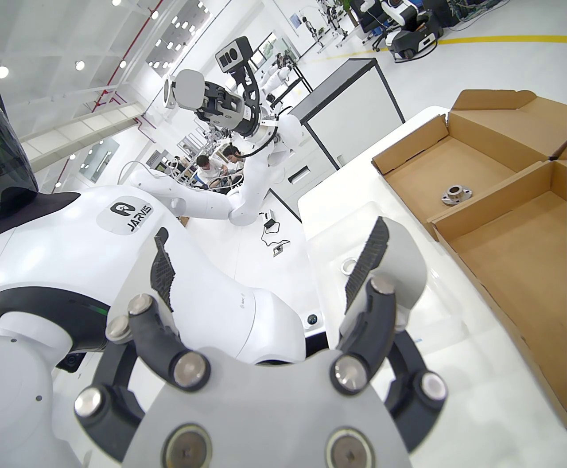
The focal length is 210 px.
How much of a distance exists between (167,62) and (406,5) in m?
4.895

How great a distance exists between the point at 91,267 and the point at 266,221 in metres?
2.425

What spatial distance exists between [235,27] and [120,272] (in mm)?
5816

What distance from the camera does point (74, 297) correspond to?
0.863 feet

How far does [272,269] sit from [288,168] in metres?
1.225

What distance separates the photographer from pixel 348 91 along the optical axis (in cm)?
89.2

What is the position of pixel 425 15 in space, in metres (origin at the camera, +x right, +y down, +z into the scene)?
(1.996, -2.753, 2.419)

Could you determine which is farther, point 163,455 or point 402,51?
point 402,51

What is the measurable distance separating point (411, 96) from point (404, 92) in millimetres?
219

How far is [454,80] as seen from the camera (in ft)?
6.017

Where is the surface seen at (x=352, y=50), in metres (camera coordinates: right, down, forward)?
(1.525, -3.361, 3.815)

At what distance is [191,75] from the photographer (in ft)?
1.050

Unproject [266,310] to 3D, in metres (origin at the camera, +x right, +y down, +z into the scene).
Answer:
(-0.016, 0.204, 0.520)

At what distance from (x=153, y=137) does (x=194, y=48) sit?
7.885 ft

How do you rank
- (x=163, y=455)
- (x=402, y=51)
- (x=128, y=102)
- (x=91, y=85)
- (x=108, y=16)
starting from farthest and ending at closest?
(x=128, y=102)
(x=91, y=85)
(x=108, y=16)
(x=402, y=51)
(x=163, y=455)

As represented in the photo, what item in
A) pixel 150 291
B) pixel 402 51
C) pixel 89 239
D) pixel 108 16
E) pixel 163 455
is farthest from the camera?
pixel 108 16

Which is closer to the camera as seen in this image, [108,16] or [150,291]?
[150,291]

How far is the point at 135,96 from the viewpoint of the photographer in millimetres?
5313

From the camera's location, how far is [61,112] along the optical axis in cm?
410.4

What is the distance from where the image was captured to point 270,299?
0.555m

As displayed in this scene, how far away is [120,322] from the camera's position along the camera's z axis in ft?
0.243

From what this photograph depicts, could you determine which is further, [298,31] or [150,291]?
[298,31]

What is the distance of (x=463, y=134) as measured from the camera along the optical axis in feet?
1.657
